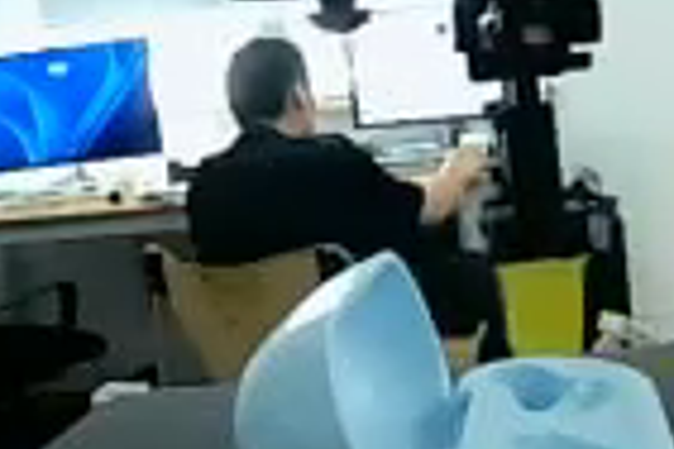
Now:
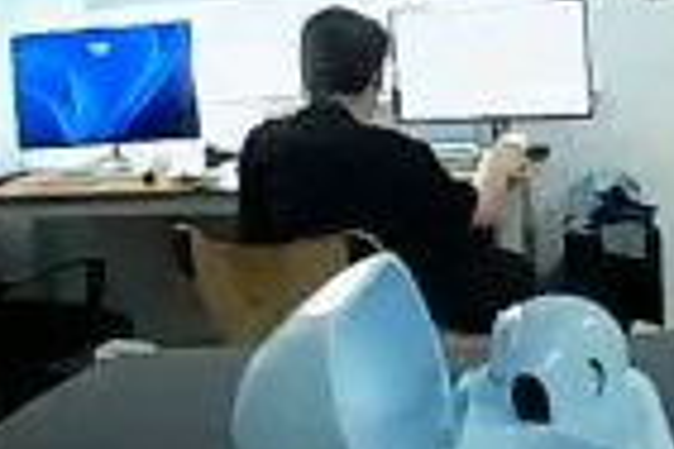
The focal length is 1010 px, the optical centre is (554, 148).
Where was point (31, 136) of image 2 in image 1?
out of view
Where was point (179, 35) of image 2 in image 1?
[137, 52]
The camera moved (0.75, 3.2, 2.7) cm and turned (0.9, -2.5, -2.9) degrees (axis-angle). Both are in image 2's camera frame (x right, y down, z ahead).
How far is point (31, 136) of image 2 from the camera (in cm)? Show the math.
Match in image 1: out of view, so can't triangulate
Estimated depth ≈ 275.5 cm
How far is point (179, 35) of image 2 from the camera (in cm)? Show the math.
Match in image 1: (137, 52)
Lens distortion: too large to triangulate
Estimated depth ≈ 279.9 cm
